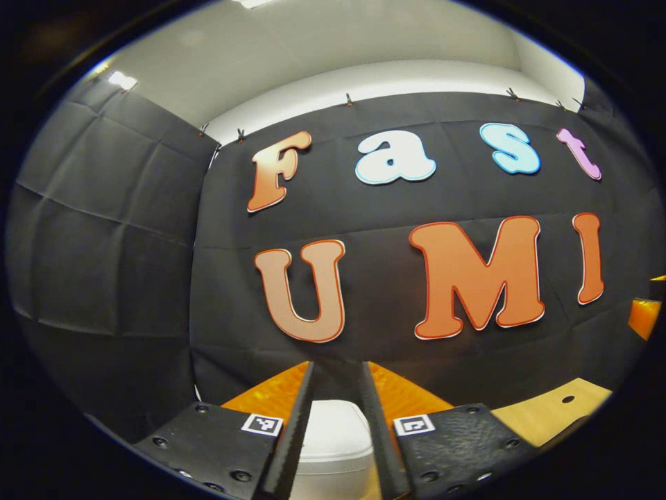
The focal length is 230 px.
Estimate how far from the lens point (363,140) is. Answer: 71.5 cm.
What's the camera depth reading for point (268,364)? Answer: 63.5 cm.
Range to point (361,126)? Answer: 73.3 cm.
